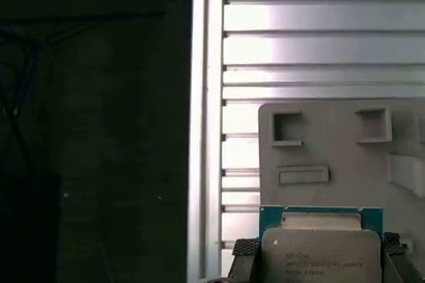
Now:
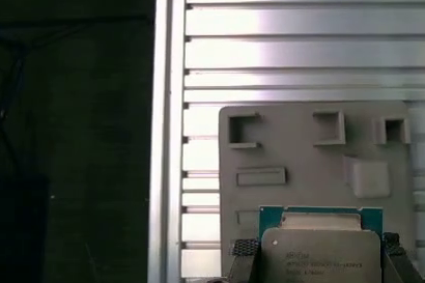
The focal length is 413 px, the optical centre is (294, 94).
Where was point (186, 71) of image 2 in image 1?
[224, 67]
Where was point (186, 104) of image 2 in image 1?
[224, 101]
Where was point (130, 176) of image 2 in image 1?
[143, 174]
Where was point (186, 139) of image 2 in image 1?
[224, 137]
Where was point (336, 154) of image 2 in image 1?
[379, 153]
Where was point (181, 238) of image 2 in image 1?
[221, 238]
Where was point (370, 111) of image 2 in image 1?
[415, 108]
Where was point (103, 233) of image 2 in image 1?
[116, 232]
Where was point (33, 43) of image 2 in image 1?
[46, 40]
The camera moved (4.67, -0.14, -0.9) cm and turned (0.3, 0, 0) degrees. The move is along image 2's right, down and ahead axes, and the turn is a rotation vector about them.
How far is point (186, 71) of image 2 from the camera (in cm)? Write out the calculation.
Same point in image 1: (224, 67)
Lens distortion: small
Without the rotation = (224, 67) rotated by (-0.3, 0, 0) degrees = (224, 69)
Disparity in x = 224 − 186 = 38 px
Pixels from centre = 224 − 294 = -70 px
Depth = (focal length × move right − pixels from centre × move ahead) / disparity = (413 × 4.67 − (-70) × (-0.9)) / 38 = (1928.71 − 63) / 38 = 1865.71 / 38 = 49.1 cm
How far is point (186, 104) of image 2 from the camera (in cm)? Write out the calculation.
Same point in image 1: (224, 101)
Lens distortion: small
Without the rotation = (224, 101) rotated by (-0.3, 0, 0) degrees = (224, 103)
Disparity in x = 224 − 186 = 38 px
Pixels from centre = 224 − 294 = -70 px
Depth = (focal length × move right − pixels from centre × move ahead) / disparity = (413 × 4.67 − (-70) × (-0.9)) / 38 = (1928.71 − 63) / 38 = 1865.71 / 38 = 49.1 cm
